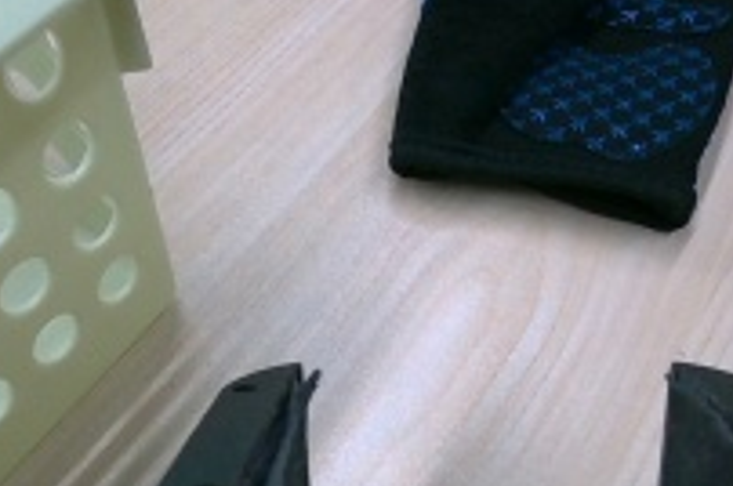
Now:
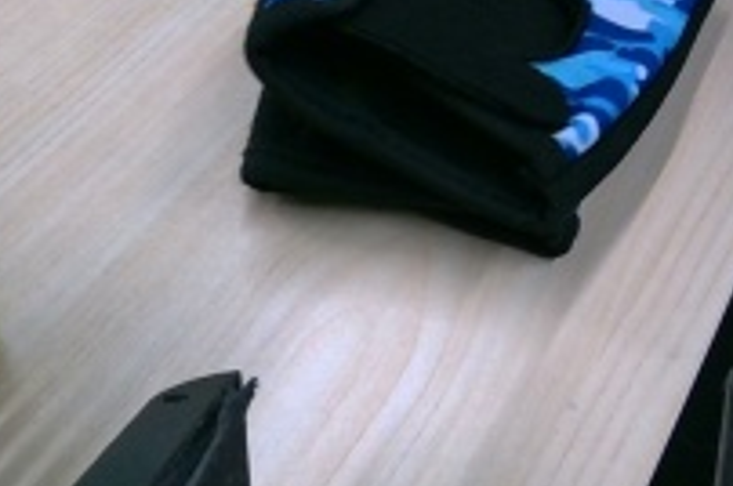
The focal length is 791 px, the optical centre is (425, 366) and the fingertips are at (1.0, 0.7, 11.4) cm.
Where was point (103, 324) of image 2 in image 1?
[262, 281]
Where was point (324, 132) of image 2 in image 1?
[458, 118]
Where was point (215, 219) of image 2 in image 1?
[356, 190]
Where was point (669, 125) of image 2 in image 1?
out of view
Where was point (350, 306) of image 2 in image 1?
[478, 267]
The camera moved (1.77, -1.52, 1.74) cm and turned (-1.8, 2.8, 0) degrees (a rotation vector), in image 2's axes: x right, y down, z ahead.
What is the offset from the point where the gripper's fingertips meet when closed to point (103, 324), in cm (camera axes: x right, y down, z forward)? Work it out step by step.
Match in image 1: (262, 281)
Lens distortion: small
Corrected for the turn = (262, 281) rotated by (1.8, -2.8, 0) degrees = (221, 255)
Parallax in x = 221 − 103 = 118 px
Pixels from centre = 221 − 425 = -204 px
Depth = (focal length × move right − pixels from centre × move ahead) / parallax = (791 × 1.77 − (-204) × 1.74) / 118 = (1400.07 − (-354.96)) / 118 = 1755.03 / 118 = 14.9 cm
Right of the camera = (x − centre x) × depth / focal length = (103 − 425) × 14.9 / 791 = -6.1 cm
Down from the camera = (y − centre y) × depth / focal length = (324 − 366) × 14.9 / 791 = -0.8 cm
From the fingertips = (right, down, depth) − fingertips = (-6.1, -0.8, 14.9) − (1.0, 0.7, 11.4) = (-7.1, -1.5, 3.5) cm
Between the fingers? no
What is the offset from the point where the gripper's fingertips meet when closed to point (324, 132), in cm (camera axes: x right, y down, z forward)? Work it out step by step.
Match in image 1: (458, 118)
Lens distortion: small
Corrected for the turn = (458, 118) rotated by (1.8, -2.8, 0) degrees = (419, 91)
Parallax in x = 419 − 324 = 95 px
Pixels from centre = 419 − 425 = -6 px
Depth = (focal length × move right − pixels from centre × move ahead) / parallax = (791 × 1.77 − (-6) × 1.74) / 95 = (1400.07 − (-10.44)) / 95 = 1410.51 / 95 = 14.8 cm
Right of the camera = (x − centre x) × depth / focal length = (324 − 425) × 14.8 / 791 = -1.9 cm
Down from the camera = (y − centre y) × depth / focal length = (132 − 366) × 14.8 / 791 = -4.4 cm
From the fingertips = (right, down, depth) − fingertips = (-1.9, -4.4, 14.8) − (1.0, 0.7, 11.4) = (-2.9, -5.1, 3.4) cm
Between the fingers? no
